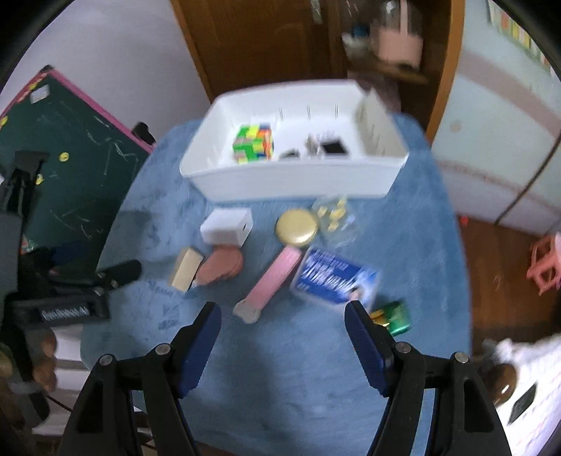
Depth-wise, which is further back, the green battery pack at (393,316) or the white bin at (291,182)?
white bin

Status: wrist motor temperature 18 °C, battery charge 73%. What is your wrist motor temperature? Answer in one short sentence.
My wrist motor temperature is 18 °C.

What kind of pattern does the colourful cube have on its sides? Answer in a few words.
A grid of coloured squares

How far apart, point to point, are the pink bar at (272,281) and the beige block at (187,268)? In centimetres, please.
11.4

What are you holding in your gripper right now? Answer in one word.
Nothing

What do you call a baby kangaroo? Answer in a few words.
A joey

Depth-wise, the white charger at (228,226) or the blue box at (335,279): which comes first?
blue box

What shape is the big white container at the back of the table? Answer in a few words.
A rectangular open box

